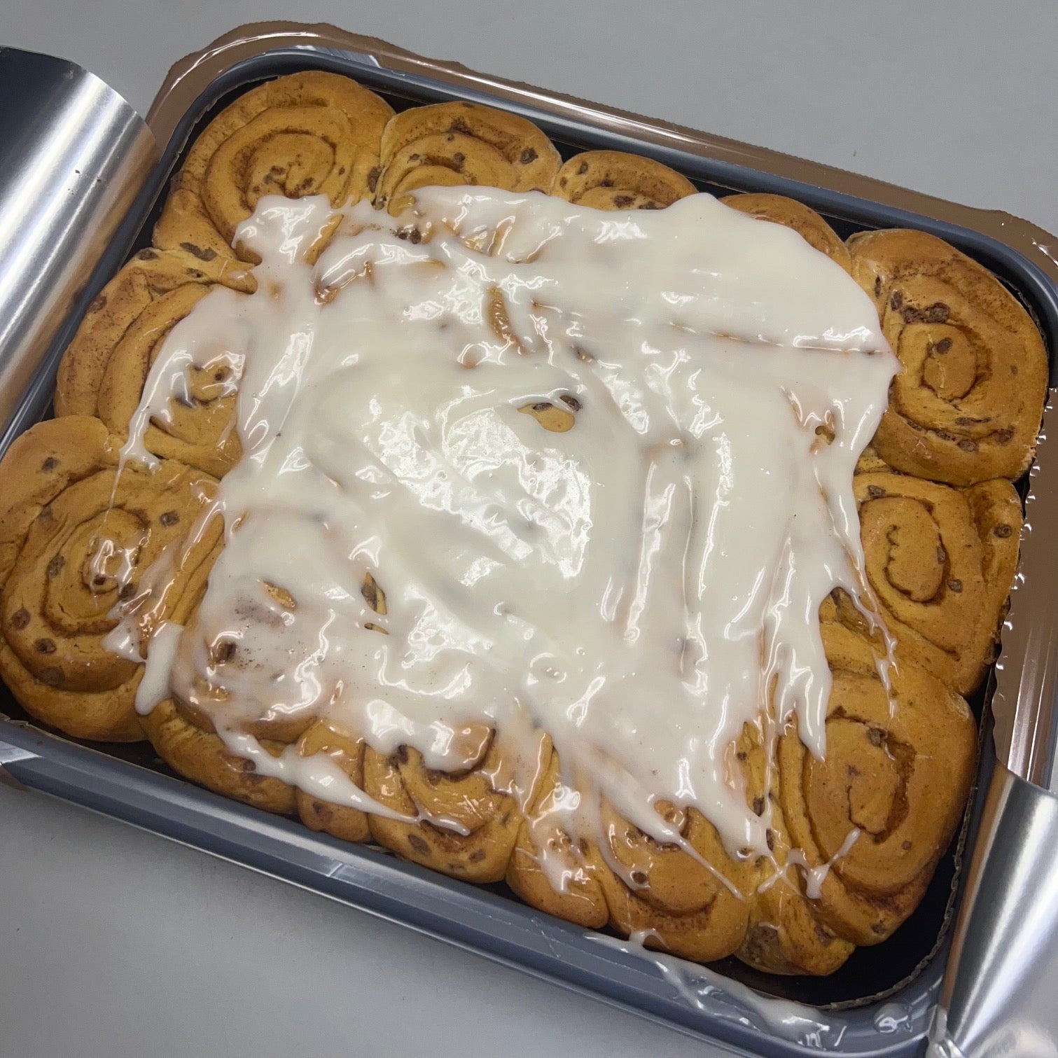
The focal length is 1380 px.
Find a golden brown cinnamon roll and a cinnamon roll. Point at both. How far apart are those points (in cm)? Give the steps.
Golden brown cinnamon roll: at (859, 813), depth ≈ 45.2 cm
Cinnamon roll: at (952, 360), depth ≈ 48.5 cm
Gap across the image ≈ 15.8 cm
Depth gap = 48.5 − 45.2 = 3.3 cm
Total distance = √(gap across the image² + depth gap²) = √(15.8² + 3.3²) = 16.1 cm
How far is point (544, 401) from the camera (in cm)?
48.4
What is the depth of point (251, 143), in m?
0.511
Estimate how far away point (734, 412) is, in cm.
47.8
